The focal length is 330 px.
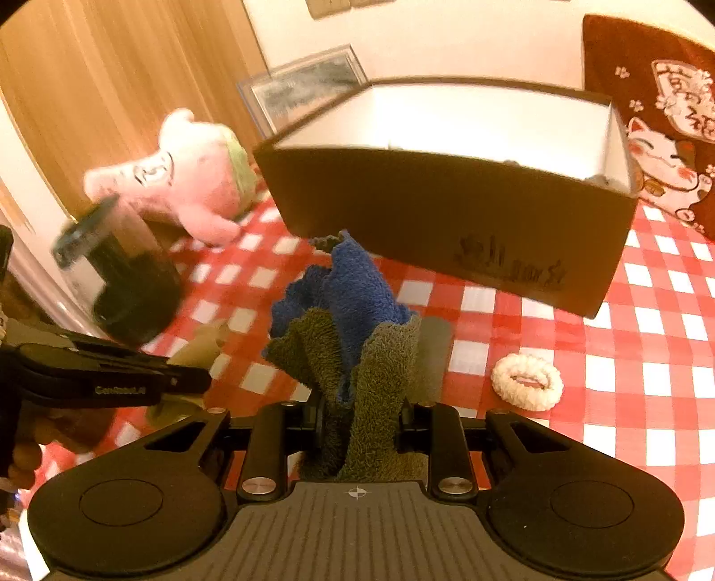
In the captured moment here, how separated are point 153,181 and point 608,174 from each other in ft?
1.77

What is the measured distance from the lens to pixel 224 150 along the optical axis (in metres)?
0.38

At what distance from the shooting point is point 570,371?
0.20 metres

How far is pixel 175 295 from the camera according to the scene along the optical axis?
353 mm

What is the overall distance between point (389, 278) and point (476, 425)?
8.87 inches

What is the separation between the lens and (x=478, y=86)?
33.2 cm

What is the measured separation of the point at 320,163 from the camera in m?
0.27

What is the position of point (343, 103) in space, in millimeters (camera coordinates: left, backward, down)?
(13, -385, -276)

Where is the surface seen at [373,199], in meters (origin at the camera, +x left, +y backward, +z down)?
(-0.016, -0.270, -0.093)

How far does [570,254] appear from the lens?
0.631 feet

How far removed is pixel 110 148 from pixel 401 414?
0.49 metres

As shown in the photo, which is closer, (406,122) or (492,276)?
(492,276)

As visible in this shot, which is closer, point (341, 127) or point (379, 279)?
point (379, 279)

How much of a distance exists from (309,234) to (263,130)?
0.25m

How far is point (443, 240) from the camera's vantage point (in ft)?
0.85

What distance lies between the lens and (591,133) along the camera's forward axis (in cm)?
28.5

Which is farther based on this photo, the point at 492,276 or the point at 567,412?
the point at 492,276

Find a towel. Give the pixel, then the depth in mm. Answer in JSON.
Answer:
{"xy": [353, 322], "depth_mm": 118}
